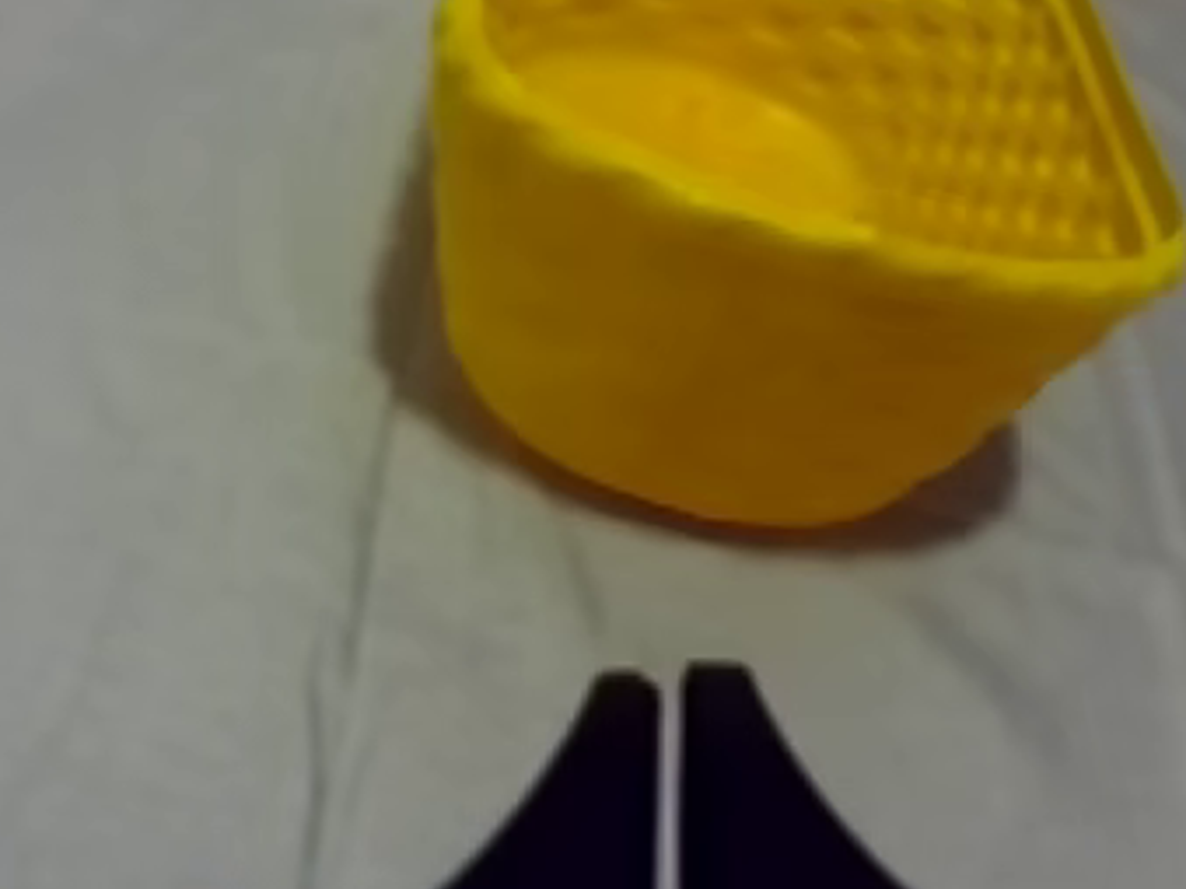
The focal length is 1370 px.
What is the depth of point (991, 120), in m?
0.392
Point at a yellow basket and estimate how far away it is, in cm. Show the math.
Position in the image: (701, 351)
Endpoints: (434, 58), (1151, 297)
Size in the image = √((1151 - 434)² + (297 - 58)²) = 756 px
Real size ≈ 15.2 cm
Depth = focal length · real size / size in the image = 1370 · 15.2 / 756 = 27.5 cm
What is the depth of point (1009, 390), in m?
0.292
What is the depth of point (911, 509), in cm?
35.4
